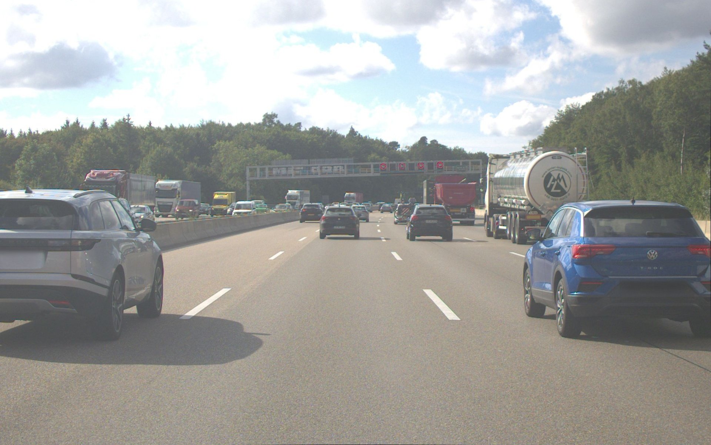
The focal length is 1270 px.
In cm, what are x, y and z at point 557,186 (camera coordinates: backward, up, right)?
(-4547, 113, 732)

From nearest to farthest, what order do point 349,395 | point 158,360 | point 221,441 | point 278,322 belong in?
point 221,441, point 349,395, point 158,360, point 278,322

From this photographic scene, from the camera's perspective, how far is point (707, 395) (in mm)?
9966

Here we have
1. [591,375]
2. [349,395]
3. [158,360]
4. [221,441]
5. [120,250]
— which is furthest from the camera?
[120,250]

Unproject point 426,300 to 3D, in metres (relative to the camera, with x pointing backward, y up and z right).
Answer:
(-19.66, -1.27, 1.14)

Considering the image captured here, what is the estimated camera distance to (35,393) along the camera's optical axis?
10.2 m

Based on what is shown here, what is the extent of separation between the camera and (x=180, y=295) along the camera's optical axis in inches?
818

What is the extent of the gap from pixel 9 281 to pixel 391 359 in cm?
372

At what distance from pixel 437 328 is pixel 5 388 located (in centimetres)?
639

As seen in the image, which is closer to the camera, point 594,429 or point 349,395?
point 594,429

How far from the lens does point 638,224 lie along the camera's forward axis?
12.5m

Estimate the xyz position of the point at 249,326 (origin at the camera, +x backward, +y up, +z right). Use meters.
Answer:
(-15.67, -1.33, -1.28)

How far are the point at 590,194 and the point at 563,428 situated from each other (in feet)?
124

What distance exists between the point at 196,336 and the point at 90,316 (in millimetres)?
2441

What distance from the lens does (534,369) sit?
1171 cm

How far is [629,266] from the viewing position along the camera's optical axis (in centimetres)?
1243

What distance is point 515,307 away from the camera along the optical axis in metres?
18.6

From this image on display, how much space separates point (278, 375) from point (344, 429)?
2965 mm

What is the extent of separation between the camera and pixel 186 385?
10.7m

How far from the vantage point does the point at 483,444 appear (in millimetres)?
8109

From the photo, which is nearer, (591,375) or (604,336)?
(591,375)

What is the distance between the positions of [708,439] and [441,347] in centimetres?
551

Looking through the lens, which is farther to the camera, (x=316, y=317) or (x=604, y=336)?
(x=316, y=317)
